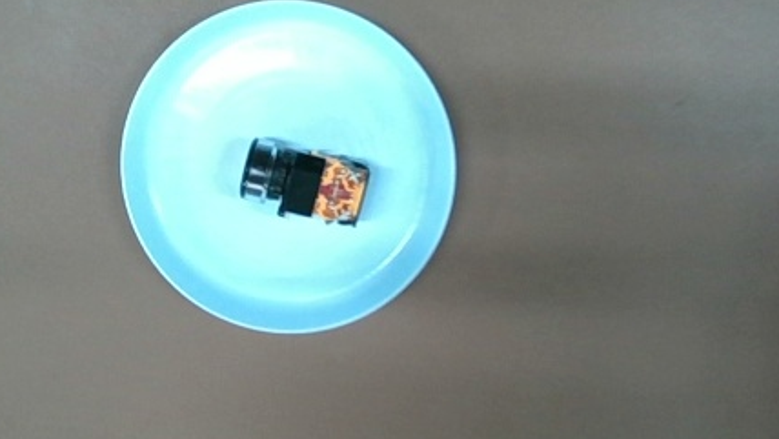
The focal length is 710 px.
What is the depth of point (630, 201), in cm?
40.5
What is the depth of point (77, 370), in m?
0.438
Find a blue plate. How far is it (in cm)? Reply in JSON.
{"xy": [303, 73], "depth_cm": 38.8}
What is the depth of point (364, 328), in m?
0.427
